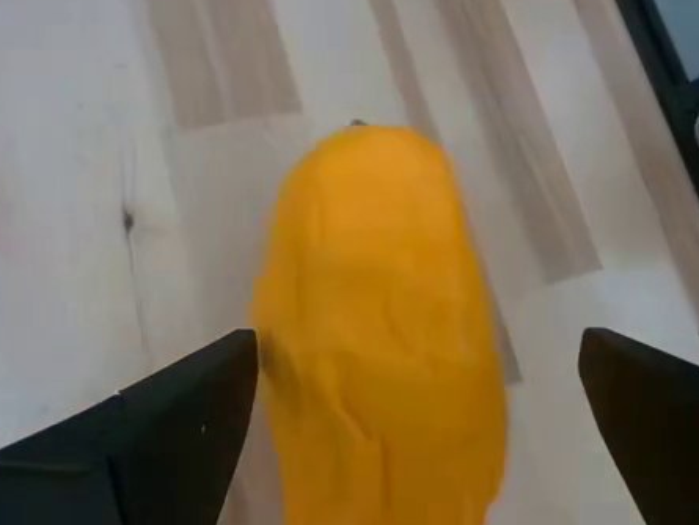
Question: does the mango located at 382,315 exceed 0.046 m in distance from the camera
Reply YES or NO.
Answer: YES

Question: Tell me how far into the scene the point at 671,110 sits, measured from the camera.
Answer: 0.200 m

Question: Checking: how far is the mango located at 382,315 from the point at 325,360?
Answer: 0.015 m

Question: How far apart, point to point, are the point at 505,96 and the point at 635,7?
Answer: 0.086 m

